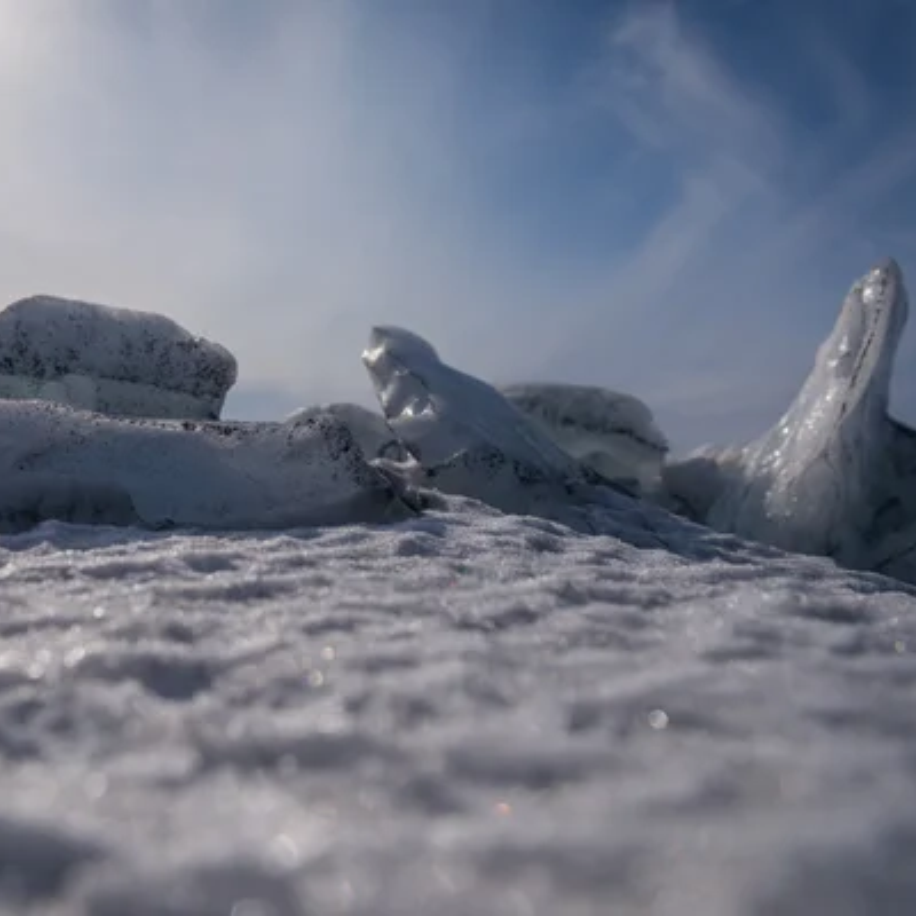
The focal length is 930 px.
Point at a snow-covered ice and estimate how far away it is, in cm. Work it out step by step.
Location: (598, 429)
Endpoints: (507, 385), (662, 463)
Size in pixels = √((662 − 507)² + (463 − 385)²) = 174 px
True size ≈ 47.9 cm
Depth = focal length × true size / size in pixels = 930 × 47.9 / 174 = 256.0 cm
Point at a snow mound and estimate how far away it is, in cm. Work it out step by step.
Location: (466, 429)
Endpoints: (362, 353), (562, 500)
Size in pixels = √((562 − 362)² + (500 − 353)²) = 248 px
True size ≈ 45.6 cm
Depth = focal length × true size / size in pixels = 930 × 45.6 / 248 = 171.0 cm
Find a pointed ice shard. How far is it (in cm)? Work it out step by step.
Location: (827, 436)
Endpoints: (779, 546), (898, 269)
Size in pixels = √((898 − 779)² + (546 − 269)²) = 301 px
True size ≈ 56.6 cm
Depth = focal length × true size / size in pixels = 930 × 56.6 / 301 = 174.9 cm
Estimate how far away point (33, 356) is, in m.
1.59
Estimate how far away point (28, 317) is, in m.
1.60
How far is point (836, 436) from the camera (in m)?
1.70
